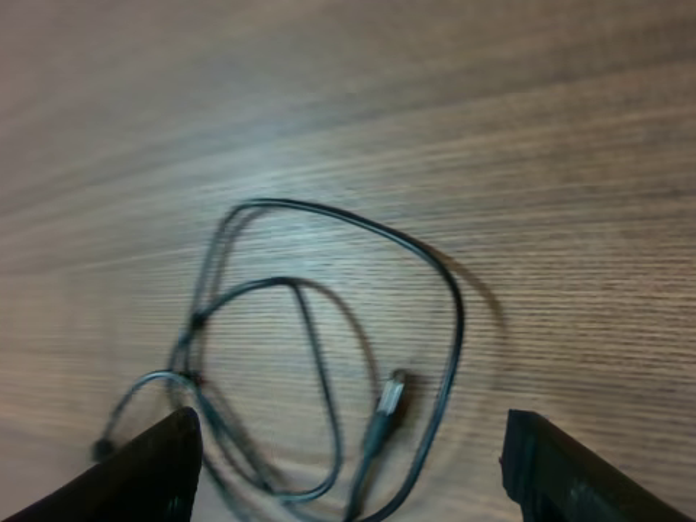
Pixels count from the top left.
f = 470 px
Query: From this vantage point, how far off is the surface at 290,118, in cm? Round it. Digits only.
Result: 20
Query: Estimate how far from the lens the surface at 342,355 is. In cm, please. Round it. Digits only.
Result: 19
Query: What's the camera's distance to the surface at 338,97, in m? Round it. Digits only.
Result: 0.19
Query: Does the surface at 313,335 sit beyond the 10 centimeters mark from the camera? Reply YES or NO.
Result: YES.
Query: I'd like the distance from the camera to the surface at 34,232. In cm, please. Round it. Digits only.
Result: 30
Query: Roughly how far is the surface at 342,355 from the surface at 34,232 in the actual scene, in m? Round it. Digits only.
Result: 0.23
